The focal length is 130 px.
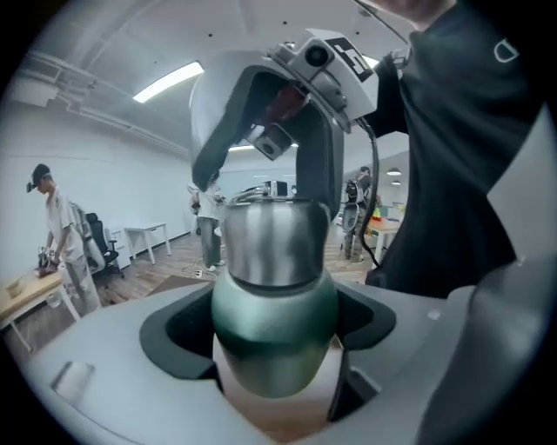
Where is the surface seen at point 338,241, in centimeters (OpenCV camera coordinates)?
(176.5, 57.8, 342.8)

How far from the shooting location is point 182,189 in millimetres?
3941

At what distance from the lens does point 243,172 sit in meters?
5.319

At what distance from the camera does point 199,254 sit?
2.738 meters

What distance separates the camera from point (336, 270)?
2.013m

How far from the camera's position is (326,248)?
9.786 ft

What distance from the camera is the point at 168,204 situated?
334.4 cm

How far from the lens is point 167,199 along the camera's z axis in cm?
330.3

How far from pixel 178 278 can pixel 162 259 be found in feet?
8.654

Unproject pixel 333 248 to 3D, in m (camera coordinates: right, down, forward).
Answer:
(1.397, 0.667, 2.972)

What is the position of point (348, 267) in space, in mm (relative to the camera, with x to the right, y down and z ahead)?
(1289, 831, 2077)

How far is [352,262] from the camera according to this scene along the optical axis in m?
2.222

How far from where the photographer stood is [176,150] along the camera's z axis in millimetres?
3289
